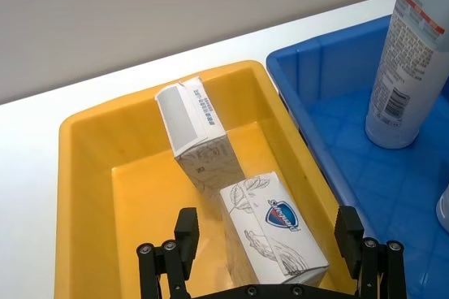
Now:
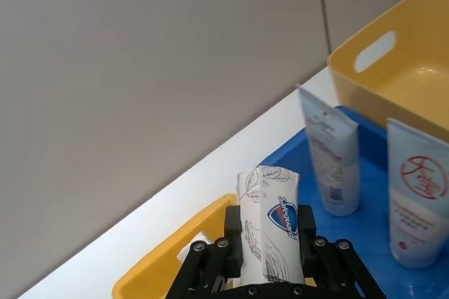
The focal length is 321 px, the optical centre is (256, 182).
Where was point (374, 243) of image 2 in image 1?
[416, 193]
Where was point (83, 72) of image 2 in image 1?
out of view
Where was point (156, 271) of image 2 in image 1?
[126, 124]
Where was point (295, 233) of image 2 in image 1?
moved
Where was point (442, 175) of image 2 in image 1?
out of view
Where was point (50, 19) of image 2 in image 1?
out of view
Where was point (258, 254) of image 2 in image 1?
moved
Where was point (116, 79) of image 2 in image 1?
out of view
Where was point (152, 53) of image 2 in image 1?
out of view
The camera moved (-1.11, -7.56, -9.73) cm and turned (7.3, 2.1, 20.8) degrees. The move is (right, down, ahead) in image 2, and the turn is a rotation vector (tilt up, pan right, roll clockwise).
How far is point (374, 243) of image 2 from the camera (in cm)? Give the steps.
Same point in image 1: (416, 193)
Lens distortion: small
With the camera's turn undone = (416, 193) rotated by (-7.3, -2.1, -20.8) degrees = (403, 178)
Parallax in y = 178 − 243 = -65 px
Pixels from centre = 178 − 182 = -4 px
Depth = (focal length × move down − pixels from centre × move ahead) ÷ parallax = (321 × (-7.56) − (-4) × (-9.73)) ÷ (-65) = (-2426.76 − 38.92) ÷ (-65) = -2465.68 ÷ (-65) = 37.9 cm
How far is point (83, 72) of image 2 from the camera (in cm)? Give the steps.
Same point in image 1: out of view, so can't triangulate
Depth ≈ 34.7 cm
